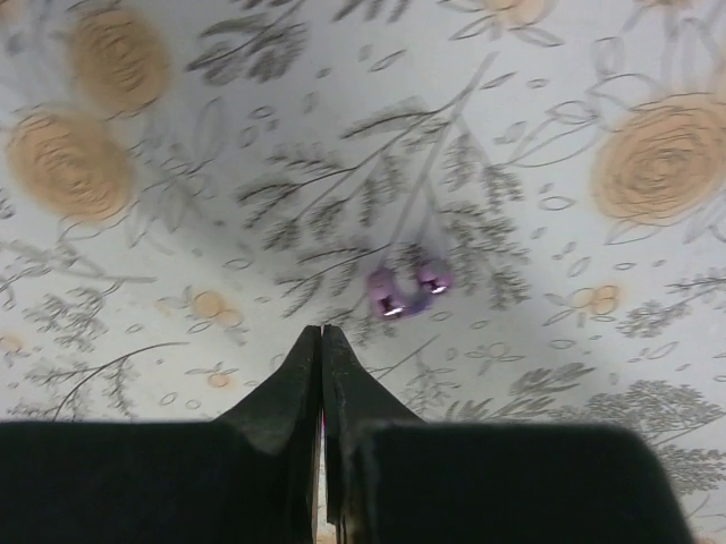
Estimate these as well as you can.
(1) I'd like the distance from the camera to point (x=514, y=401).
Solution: approximately 21.4cm
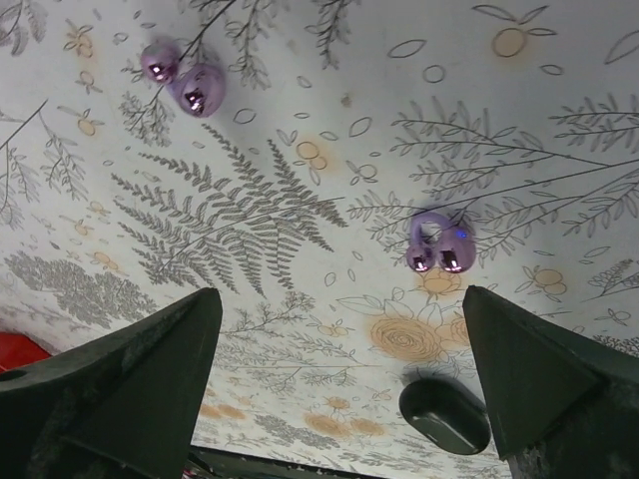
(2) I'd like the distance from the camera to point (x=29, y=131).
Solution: approximately 21.4cm
